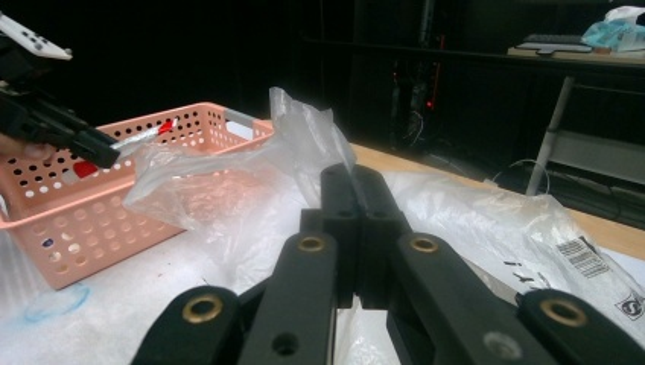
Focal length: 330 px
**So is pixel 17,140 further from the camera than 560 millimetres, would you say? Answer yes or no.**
No

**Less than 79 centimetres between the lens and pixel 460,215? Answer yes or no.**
Yes

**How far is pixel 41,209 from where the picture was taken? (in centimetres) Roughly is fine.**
43 centimetres

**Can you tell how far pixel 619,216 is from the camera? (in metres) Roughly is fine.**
1.43 metres

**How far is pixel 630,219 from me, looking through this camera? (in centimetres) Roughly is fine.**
140 centimetres

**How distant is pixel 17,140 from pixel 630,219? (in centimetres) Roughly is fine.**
195 centimetres

